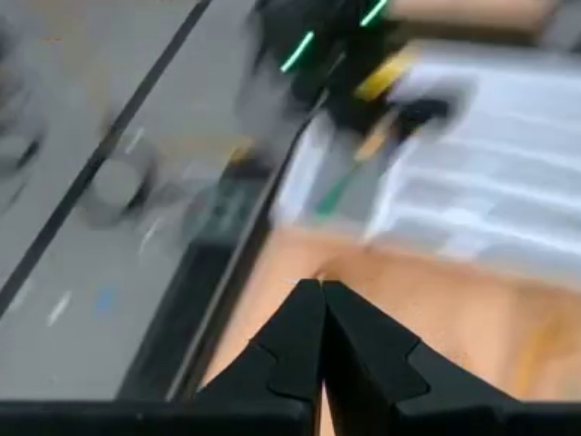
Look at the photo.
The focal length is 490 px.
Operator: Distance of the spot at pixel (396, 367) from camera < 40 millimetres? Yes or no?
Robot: no
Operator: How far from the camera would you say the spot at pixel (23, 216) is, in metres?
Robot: approximately 1.854 metres
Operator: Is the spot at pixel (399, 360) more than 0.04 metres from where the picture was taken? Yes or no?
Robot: yes
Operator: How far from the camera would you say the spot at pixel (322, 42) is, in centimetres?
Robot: approximately 42.6 centimetres
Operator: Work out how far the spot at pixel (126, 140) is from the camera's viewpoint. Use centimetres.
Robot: approximately 196.1 centimetres
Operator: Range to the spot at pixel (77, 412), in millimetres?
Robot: approximately 34 millimetres
